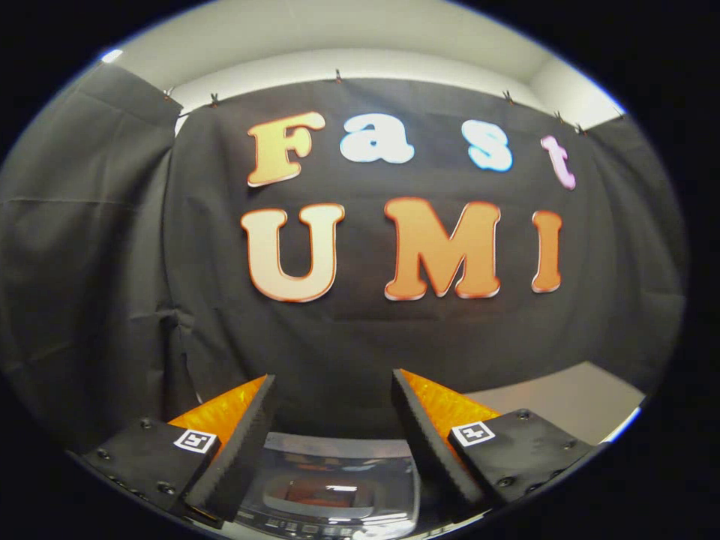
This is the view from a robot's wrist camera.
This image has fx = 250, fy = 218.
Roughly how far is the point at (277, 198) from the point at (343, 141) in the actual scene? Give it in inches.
Around 8.8 inches.
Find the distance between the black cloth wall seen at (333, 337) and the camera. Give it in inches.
Around 21.6 inches.
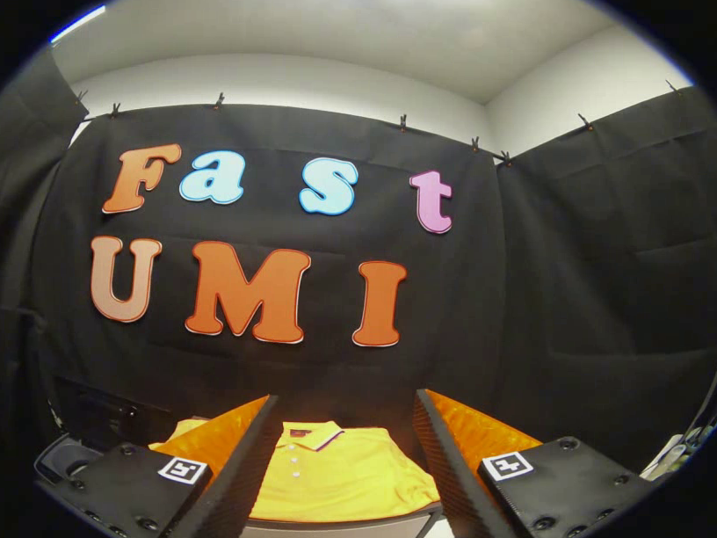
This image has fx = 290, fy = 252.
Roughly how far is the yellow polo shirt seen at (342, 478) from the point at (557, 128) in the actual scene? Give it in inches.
Around 78.7 inches.
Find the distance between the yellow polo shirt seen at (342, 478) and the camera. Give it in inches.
Around 11.5 inches.
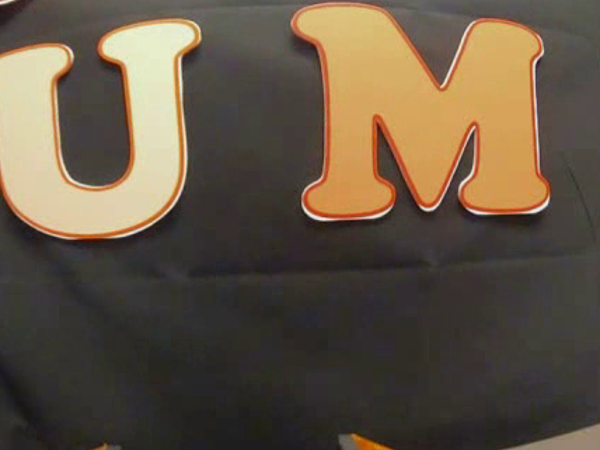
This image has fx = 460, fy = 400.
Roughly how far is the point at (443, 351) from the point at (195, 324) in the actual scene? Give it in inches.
Around 14.7 inches.
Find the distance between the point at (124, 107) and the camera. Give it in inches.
Around 22.2 inches.
